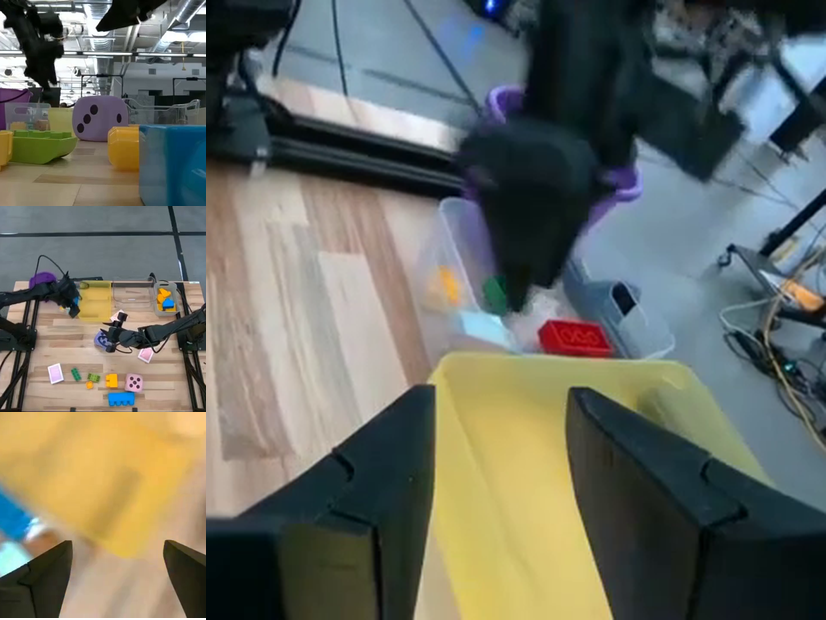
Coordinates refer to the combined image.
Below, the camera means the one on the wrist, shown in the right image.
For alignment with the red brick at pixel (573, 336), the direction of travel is right.
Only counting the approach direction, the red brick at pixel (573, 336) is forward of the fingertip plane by 363 millimeters.
